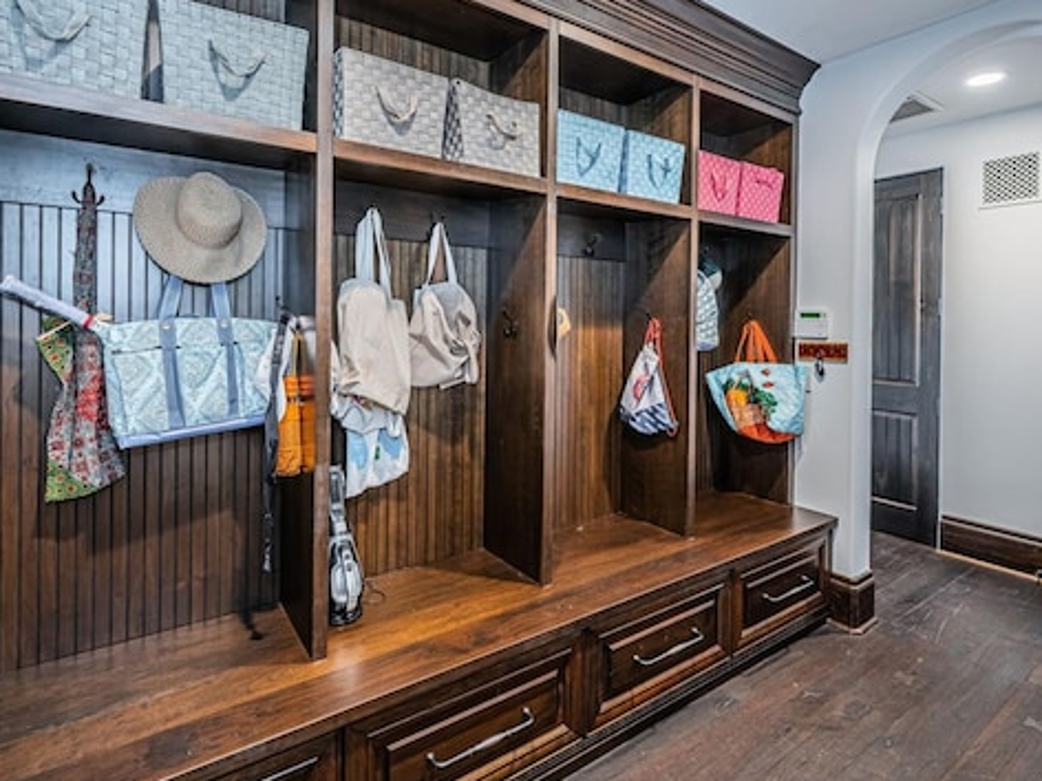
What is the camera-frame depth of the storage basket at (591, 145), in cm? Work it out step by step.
Edge pixels: (591, 117), (591, 189)
True size across the line of sight: about 26.0 cm
Size in the image = 189 - 117 = 72 px
Focal length: about 610 px
Depth = focal length * true size / size in the image = 610 * 26.0 / 72 = 220.3 cm
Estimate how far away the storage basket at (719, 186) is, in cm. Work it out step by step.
Edge pixels: (718, 154), (718, 214)
True size across the line of sight: about 25.9 cm
Size in the image = 214 - 154 = 60 px
Depth = focal length * true size / size in the image = 610 * 25.9 / 60 = 263.3 cm
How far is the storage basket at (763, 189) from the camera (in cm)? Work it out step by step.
Edge pixels: (764, 166), (757, 221)
True size across the line of sight: about 26.2 cm
Size in the image = sqrt((764 - 757)^2 + (221 - 166)^2) = 55 px
Depth = focal length * true size / size in the image = 610 * 26.2 / 55 = 290.6 cm
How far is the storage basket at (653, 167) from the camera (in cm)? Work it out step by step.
Edge pixels: (655, 135), (647, 199)
True size across the line of sight: about 25.2 cm
Size in the image = sqrt((655 - 647)^2 + (199 - 135)^2) = 64 px
Depth = focal length * true size / size in the image = 610 * 25.2 / 64 = 240.2 cm
